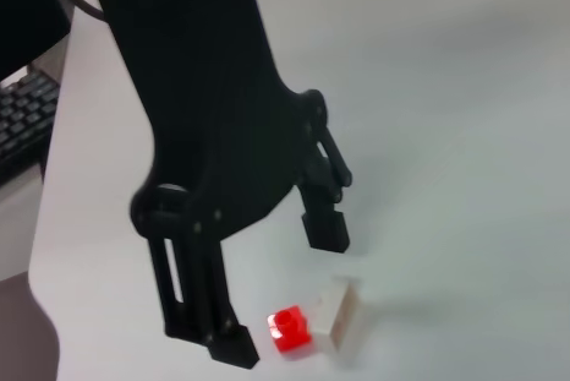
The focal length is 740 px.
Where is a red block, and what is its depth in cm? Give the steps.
Pixel: (290, 327)
Opposite edges: (283, 308), (296, 349)
Apparent size = √((296 − 283)² + (349 − 308)²) = 43 px
Actual size ≈ 1.9 cm
Distance from the camera = focal length × actual size / apparent size = 740 × 1.9 / 43 = 32.7 cm
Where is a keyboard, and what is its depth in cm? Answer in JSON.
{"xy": [26, 118], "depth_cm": 76.1}
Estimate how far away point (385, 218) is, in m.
0.374
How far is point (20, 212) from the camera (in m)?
0.714
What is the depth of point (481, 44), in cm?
44.5
